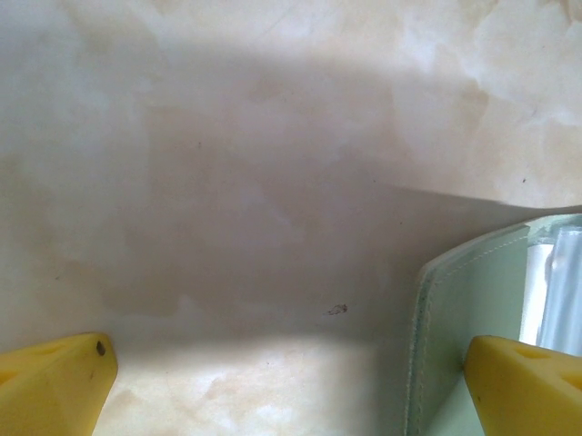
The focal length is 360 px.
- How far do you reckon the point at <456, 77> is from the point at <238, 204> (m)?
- approximately 0.070 m
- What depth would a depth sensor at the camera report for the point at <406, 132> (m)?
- approximately 0.100 m
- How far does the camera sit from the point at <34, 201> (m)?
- approximately 0.081 m
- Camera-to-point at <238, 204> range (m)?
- approximately 0.093 m
